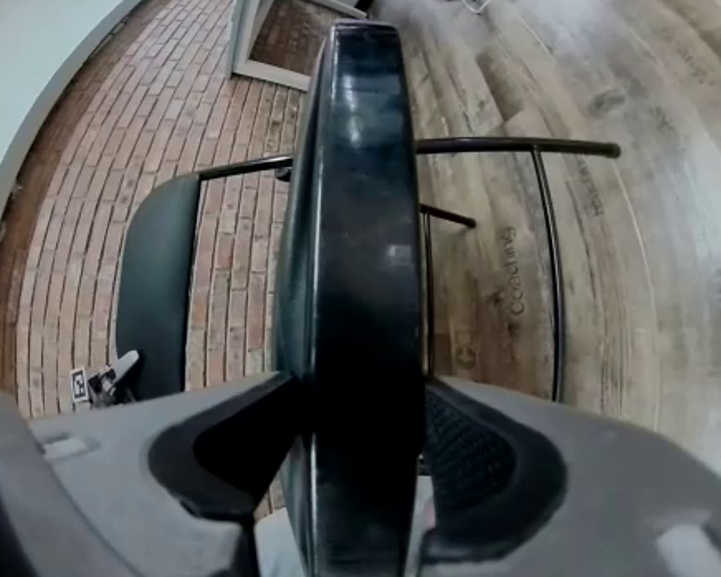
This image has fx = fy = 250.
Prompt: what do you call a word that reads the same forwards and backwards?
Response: a palindrome

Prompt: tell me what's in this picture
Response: a close-up wrist view of a long dark padded piece between two grey gripper fingers, with black metal tubes, another dark padded panel, a brick surface and wood-look planks behind.

Prompt: How far from the camera would you say the spot at 354,321 is? [cm]
Response: Approximately 10.4 cm.

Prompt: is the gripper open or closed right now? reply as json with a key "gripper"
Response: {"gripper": "open"}

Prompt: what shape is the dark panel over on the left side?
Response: roughly rectangular with rounded corners

Prompt: If you stretched a string from the surface at 435,182 straight to the spot at 354,321, how long would it be? [cm]
Response: 78.3 cm or so.

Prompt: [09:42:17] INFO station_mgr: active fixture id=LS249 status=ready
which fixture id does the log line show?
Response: the fixture id is LS249.

